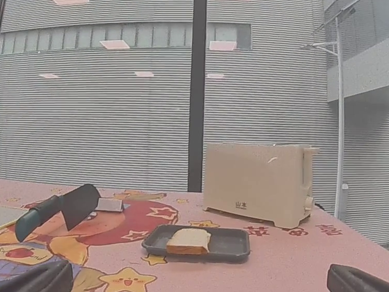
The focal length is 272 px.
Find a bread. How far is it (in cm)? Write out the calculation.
Location: (188, 241)
Edge pixels: (168, 241), (209, 241)
Apparent span = 209 - 168 = 41 px
Real span ≈ 5.8 cm
Depth = focal length * real span / apparent span = 272 * 5.8 / 41 = 38.5 cm
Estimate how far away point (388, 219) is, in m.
1.59
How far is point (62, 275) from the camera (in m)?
0.09
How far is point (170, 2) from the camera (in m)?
1.60
